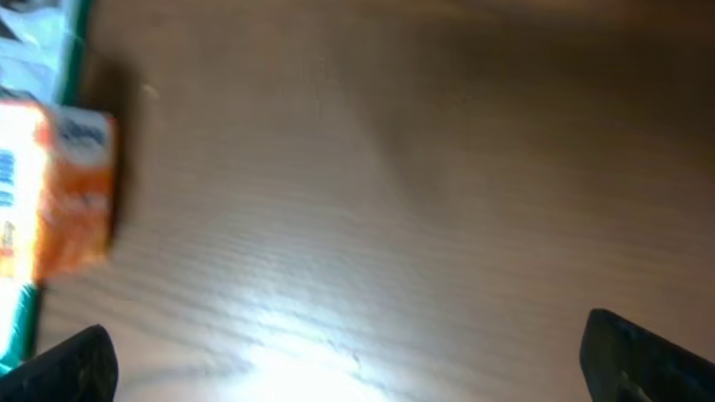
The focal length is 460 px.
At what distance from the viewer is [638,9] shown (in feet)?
0.641

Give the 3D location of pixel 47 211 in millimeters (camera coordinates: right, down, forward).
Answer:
(-128, 4, 184)

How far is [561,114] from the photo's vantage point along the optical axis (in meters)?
0.202

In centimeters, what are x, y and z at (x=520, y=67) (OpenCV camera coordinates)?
(7.1, -5.8, 20.2)

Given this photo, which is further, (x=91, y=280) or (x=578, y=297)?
(x=91, y=280)

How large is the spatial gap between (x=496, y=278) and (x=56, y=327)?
0.226 m

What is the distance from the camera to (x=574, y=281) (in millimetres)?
206

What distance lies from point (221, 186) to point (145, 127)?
0.161 ft

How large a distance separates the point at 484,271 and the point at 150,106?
0.586ft

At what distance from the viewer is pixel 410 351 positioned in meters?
0.217

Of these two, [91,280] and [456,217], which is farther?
[91,280]

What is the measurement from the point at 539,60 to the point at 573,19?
0.072ft

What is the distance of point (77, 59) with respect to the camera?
22.4 cm

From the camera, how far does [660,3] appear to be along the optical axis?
19.4 centimetres

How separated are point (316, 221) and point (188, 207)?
65 mm

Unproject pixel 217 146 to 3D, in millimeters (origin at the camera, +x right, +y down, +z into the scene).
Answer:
(-68, -27, 221)

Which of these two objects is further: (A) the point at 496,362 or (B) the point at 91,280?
(B) the point at 91,280

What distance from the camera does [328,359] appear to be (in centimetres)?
22.2

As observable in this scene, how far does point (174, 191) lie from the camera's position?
0.739 ft

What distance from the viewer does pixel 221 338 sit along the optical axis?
22.8 cm

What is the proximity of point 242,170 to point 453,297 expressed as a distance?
0.115 metres
